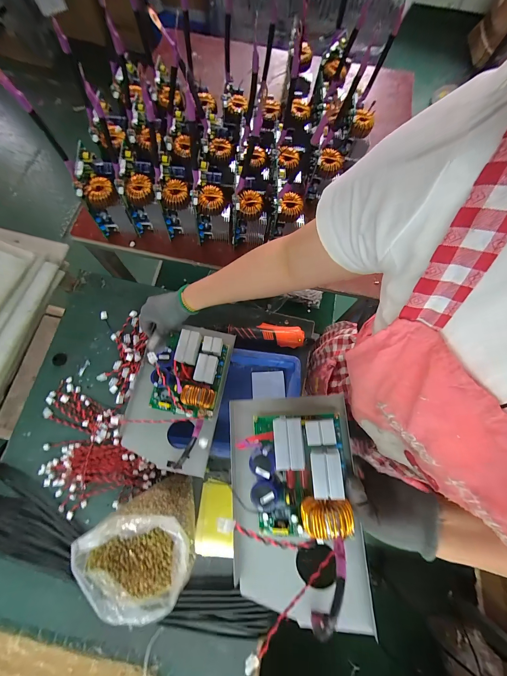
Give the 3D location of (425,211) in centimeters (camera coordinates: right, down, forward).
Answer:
(10.5, -7.7, 16.1)

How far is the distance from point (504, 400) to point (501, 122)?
0.156m

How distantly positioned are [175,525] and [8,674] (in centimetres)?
41.6

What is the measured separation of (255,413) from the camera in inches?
15.57

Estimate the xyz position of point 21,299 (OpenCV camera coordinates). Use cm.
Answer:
(-50.0, -8.2, 56.7)

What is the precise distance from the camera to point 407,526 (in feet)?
0.960

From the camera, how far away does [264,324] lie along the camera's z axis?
0.621 meters

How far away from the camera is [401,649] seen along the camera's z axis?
1.022m

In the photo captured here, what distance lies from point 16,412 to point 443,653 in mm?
1966

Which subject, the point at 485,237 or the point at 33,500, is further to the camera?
the point at 33,500

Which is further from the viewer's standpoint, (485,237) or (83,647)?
(83,647)

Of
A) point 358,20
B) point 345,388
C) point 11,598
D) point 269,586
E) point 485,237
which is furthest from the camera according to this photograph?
point 358,20

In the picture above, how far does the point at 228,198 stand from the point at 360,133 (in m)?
0.340

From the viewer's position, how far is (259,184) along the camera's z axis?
1.968 feet

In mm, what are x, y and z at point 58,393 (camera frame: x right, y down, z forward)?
(-435, 124, 588)

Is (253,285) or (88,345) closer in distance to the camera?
(253,285)

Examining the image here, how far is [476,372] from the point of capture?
0.175 metres

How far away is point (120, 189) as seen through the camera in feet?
1.642

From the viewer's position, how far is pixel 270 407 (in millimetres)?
403

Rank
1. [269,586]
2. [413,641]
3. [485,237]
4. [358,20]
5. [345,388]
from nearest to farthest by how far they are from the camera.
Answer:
[485,237] → [269,586] → [345,388] → [413,641] → [358,20]

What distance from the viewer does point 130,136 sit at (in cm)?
52.8

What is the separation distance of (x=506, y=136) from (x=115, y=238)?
67.6 centimetres

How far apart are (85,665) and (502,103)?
0.899 m
